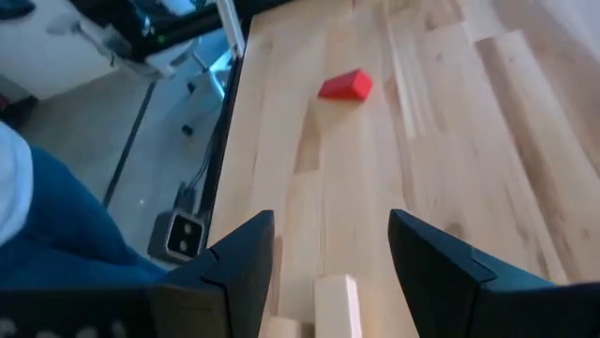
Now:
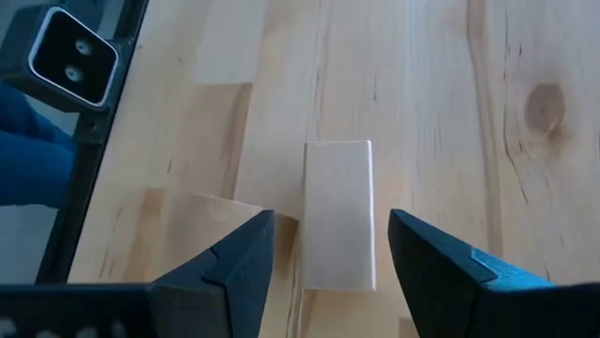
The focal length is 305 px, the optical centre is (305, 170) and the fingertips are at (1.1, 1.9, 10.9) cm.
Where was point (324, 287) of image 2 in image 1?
out of view
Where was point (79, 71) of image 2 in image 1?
[185, 243]
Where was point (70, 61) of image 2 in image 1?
[182, 238]
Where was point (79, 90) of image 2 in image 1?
[186, 253]
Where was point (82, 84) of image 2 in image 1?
[186, 250]
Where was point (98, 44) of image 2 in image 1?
[194, 224]
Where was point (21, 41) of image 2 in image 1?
[161, 234]
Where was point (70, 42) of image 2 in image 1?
[182, 228]
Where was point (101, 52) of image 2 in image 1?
[195, 227]
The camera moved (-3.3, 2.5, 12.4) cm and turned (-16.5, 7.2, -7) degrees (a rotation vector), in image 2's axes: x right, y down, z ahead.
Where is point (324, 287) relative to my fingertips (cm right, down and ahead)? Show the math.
Same point in image 1: out of view, so can't triangulate
Depth ≈ 11.7 cm
Right of the camera = (x - centre x) · depth / focal length = (324 - 305) · 11.7 / 305 = 0.7 cm
Down from the camera = (y - centre y) · depth / focal length = (287 - 170) · 11.7 / 305 = 4.5 cm
From the fingertips = (right, down, depth) - fingertips = (0.7, 4.5, 11.7) - (1.1, 1.9, 10.9) = (-0.4, 2.6, 0.8) cm
Between the fingers? no
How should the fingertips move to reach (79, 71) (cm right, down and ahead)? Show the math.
Same point in image 1: (185, 243)
Lens distortion: small
Corrected for the turn = (185, 243) rotated by (16.5, -7.2, 7) degrees = (138, 137)
Parallax in y = 137 - 71 = 66 px
Pixels from centre = 137 - 170 = -33 px
Depth = (focal length · move down - pixels from centre · move ahead) / parallax = (305 · 2.5 - (-33) · 12.4) / 66 = (762.5 - (-409.2)) / 66 = 1171.7 / 66 = 17.8 cm
Right of the camera ≈ -13.5 cm
Down from the camera ≈ -5.8 cm
From the fingertips = (right, down, depth) - fingertips = (-13.5, -5.8, 17.8) - (1.1, 1.9, 10.9) = (-14.6, -7.7, 6.9) cm
Between the fingers? no
